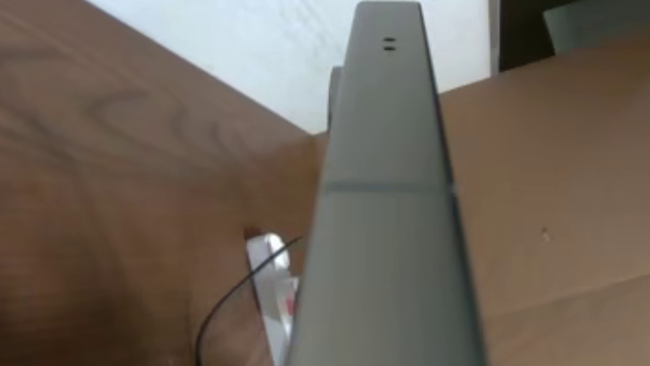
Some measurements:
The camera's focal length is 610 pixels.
Prompt: Give me the direct distance from point (494,8) to point (624,288). I need it in centimetres.
Response: 53

Prompt: Would you say point (41,311) lies more than 19 centimetres from where the camera is?
Response: Yes.

Prompt: If you measured from the camera, would point (199,192) or point (619,244) be closer?
Response: point (199,192)

Prompt: what depth is point (494,8) at
I need it in centimetres.
Response: 77

Prompt: Tell me the distance between the camera and point (507,251). I need it in centimetres.
Response: 102

Prompt: How much distance lies between point (507,251) and point (41,311), point to point in centimetres?
Response: 80

Prompt: If I'm looking through this camera, how far away is point (624,288) in centimetres?
Response: 96

